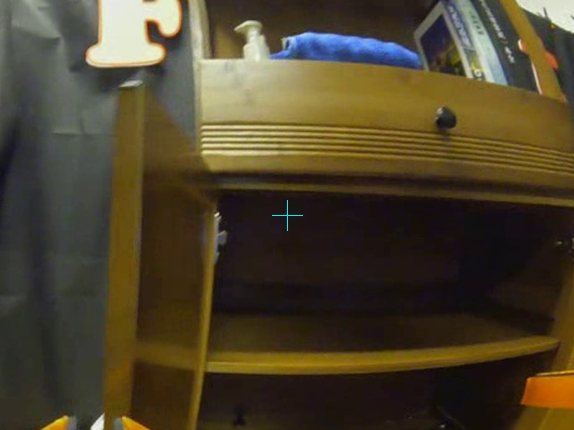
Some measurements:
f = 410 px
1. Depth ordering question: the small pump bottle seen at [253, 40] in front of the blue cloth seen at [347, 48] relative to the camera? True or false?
false
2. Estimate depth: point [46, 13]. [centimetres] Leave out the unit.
68.6
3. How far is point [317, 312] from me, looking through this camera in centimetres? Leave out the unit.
74.3
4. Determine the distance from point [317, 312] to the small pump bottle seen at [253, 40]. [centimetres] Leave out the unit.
55.8
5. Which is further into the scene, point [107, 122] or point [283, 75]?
point [107, 122]
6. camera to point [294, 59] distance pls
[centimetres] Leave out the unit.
42.7
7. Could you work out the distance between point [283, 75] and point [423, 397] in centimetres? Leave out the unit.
81.9
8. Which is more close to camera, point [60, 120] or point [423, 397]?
point [60, 120]
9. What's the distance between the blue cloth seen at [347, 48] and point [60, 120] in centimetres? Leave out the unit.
56.1
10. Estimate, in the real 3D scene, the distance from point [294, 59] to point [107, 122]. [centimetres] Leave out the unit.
46.5
